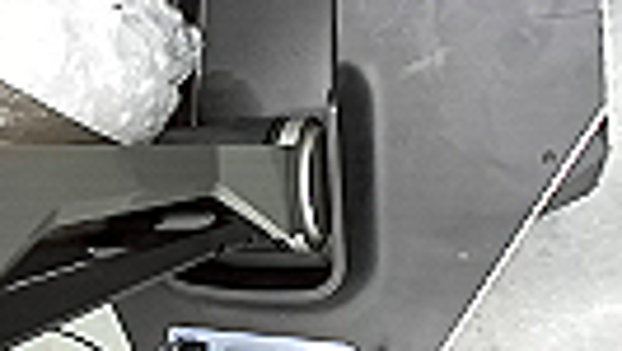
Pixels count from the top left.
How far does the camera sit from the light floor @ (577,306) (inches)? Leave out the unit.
23.9
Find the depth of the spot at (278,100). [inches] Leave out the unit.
18.4
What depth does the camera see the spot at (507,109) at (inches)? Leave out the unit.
14.2
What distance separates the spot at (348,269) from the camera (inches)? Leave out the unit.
15.5
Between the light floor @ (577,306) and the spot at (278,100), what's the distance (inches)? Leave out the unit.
20.6
